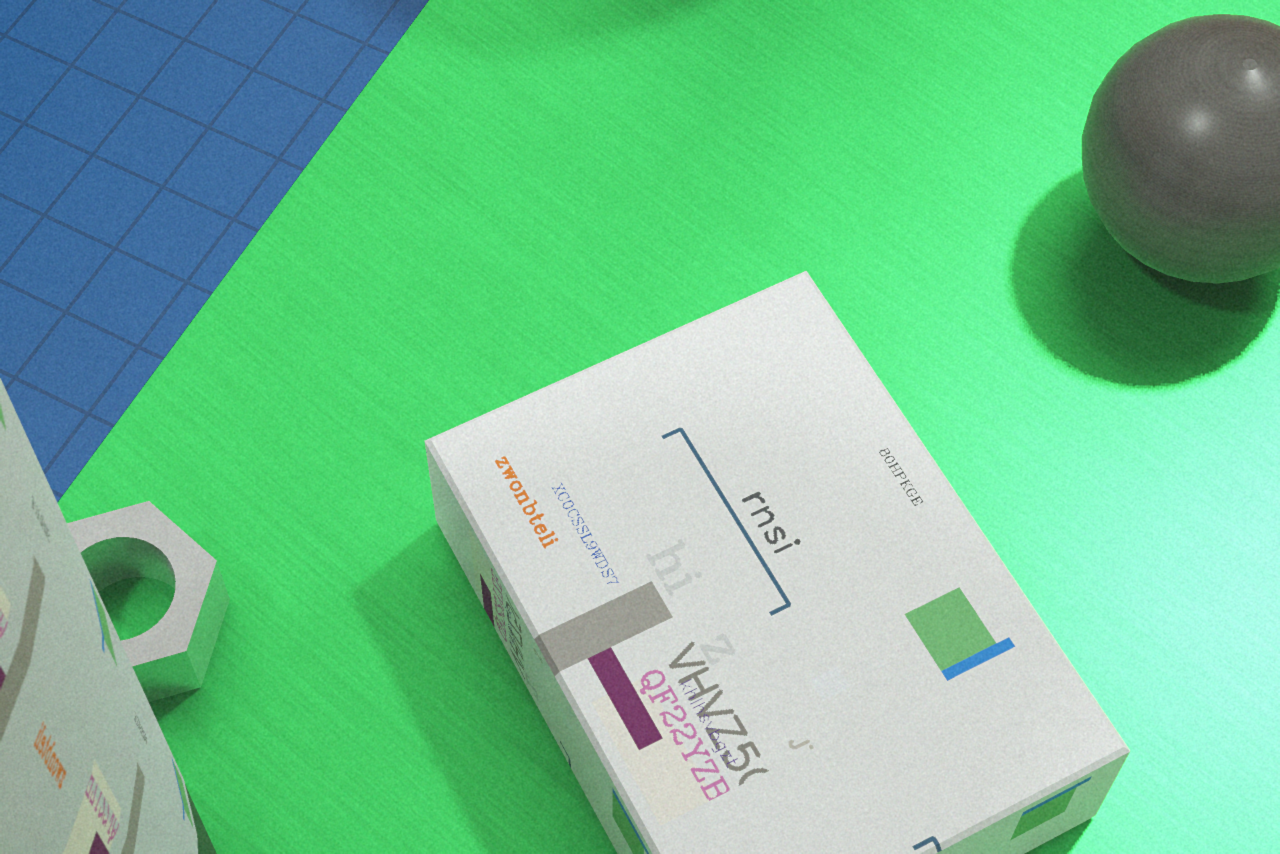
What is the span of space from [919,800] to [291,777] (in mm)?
93

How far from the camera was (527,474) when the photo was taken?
326 millimetres

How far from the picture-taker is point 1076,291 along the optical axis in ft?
1.228

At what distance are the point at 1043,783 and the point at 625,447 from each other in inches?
2.99

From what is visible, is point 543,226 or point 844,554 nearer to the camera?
point 844,554

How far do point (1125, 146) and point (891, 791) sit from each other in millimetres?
112

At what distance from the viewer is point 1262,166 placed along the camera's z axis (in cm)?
34.2

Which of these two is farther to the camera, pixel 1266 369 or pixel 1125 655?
pixel 1266 369

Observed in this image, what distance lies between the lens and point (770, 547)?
320 millimetres

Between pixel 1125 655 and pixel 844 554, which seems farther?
pixel 1125 655

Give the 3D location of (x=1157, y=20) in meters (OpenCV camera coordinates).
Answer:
(0.092, -0.072, 0.403)

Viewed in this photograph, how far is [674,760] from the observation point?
11.98 inches

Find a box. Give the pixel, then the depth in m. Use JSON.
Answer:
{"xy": [766, 603], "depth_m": 0.316}

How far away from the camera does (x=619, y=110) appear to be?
0.392 m

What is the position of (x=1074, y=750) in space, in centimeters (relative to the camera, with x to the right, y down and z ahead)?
(5.9, 4.4, 30.6)

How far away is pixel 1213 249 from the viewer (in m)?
0.350

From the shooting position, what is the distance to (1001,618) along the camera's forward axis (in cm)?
31.5

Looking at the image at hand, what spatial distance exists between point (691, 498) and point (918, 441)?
0.035m
